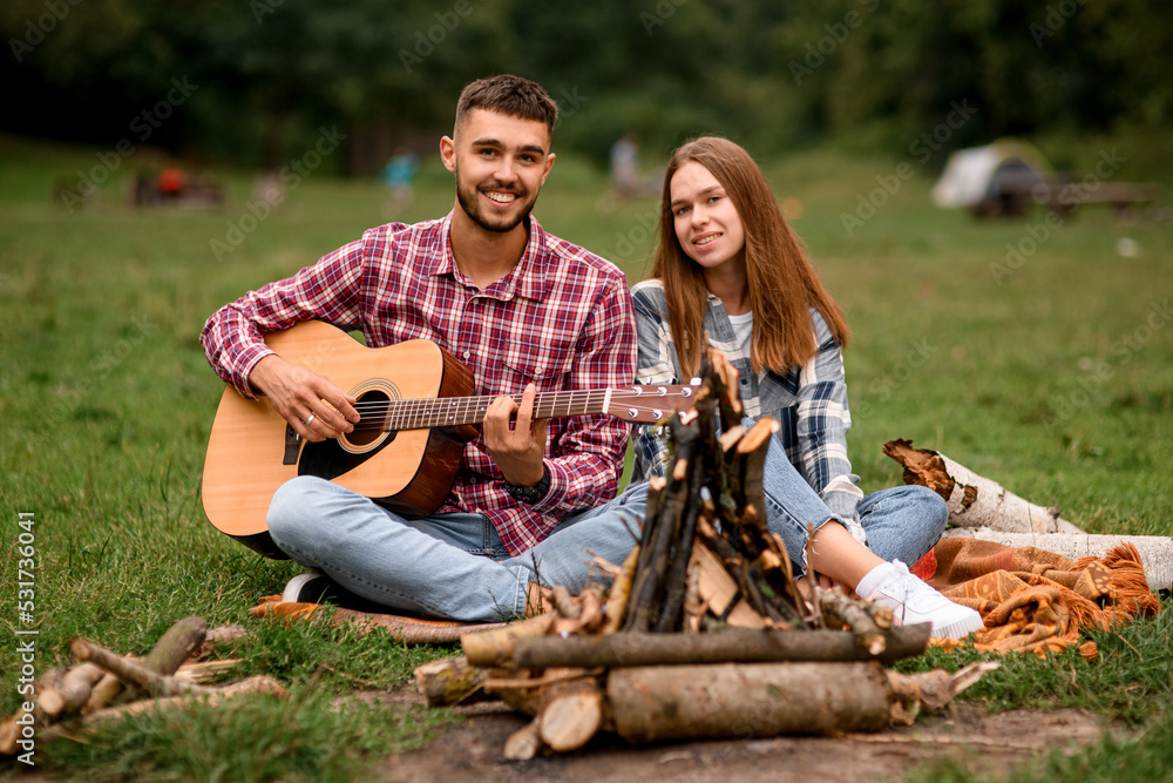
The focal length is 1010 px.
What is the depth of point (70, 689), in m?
2.379
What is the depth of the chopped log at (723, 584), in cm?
254.5
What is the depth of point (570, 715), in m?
2.314
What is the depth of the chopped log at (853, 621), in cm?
244.1
